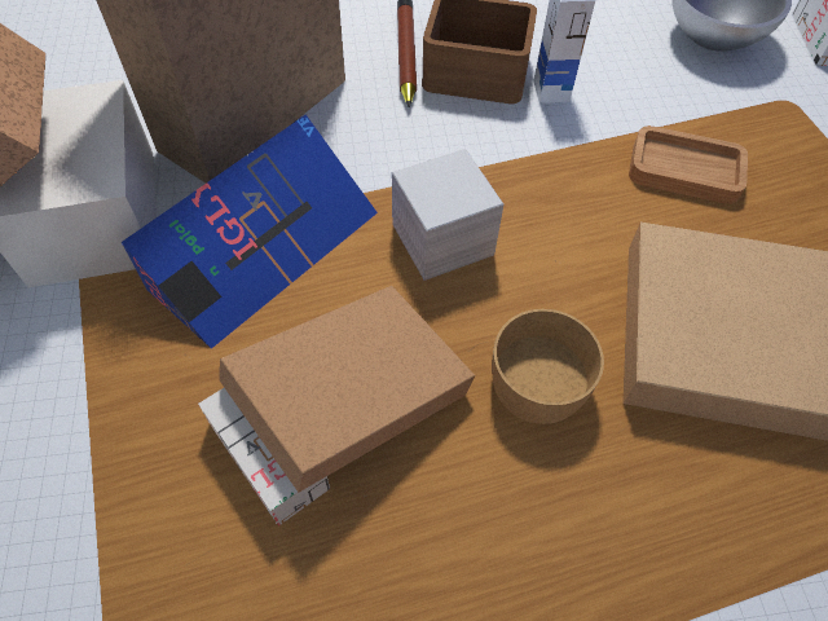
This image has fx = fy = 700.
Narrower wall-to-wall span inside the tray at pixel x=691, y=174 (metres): 0.04 m
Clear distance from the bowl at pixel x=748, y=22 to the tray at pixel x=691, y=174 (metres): 0.10 m
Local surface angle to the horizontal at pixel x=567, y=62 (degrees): 90°
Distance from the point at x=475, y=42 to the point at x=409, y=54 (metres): 0.06 m
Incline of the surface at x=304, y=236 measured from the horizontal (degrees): 38°
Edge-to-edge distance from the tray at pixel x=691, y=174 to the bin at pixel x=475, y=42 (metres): 0.09 m
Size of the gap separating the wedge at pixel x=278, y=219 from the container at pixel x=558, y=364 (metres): 0.13 m
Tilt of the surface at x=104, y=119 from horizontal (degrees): 0°
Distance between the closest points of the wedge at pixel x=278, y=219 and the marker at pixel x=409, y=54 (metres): 0.09 m
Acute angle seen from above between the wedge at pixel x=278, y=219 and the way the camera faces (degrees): 40°
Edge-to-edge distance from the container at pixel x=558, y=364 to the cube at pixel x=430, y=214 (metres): 0.06 m
